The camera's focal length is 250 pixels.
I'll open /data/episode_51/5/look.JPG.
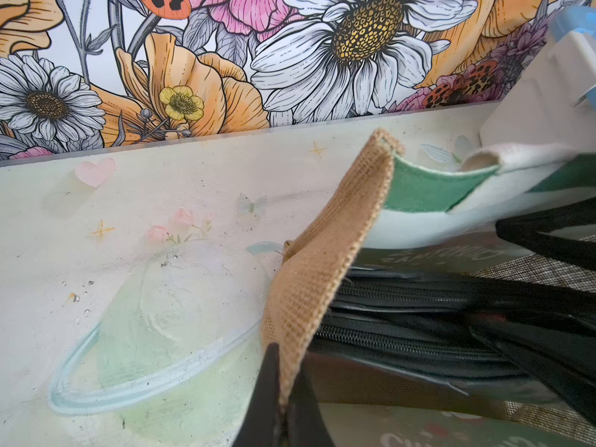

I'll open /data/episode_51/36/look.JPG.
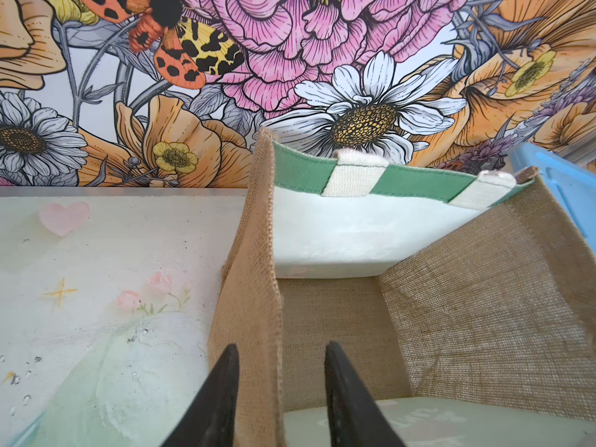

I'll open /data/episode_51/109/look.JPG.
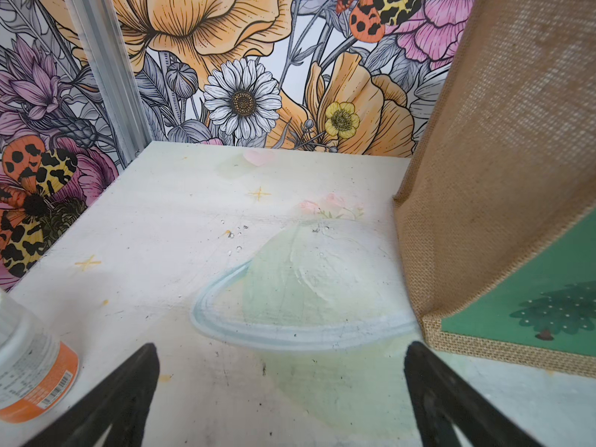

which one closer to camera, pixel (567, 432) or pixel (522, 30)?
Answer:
pixel (522, 30)
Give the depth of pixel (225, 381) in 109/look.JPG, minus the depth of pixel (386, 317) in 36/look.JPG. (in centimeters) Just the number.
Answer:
-21.0
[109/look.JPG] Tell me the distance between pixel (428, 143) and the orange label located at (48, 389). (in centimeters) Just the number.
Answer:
33.7
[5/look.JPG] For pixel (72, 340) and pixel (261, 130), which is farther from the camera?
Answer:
pixel (261, 130)
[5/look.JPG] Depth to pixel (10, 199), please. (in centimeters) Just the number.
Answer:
30.9
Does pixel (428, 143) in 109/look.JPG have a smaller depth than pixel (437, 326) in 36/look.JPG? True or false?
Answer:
true
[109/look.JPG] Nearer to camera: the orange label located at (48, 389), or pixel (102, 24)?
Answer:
orange label located at (48, 389)
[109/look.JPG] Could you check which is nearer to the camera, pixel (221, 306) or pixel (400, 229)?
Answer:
pixel (221, 306)
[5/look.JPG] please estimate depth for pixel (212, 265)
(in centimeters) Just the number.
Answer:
30.9
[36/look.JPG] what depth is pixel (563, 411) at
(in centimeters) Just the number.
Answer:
21.3
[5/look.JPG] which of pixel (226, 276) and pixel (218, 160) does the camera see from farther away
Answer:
pixel (218, 160)
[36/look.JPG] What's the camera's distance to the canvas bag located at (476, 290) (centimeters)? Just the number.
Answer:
26.9
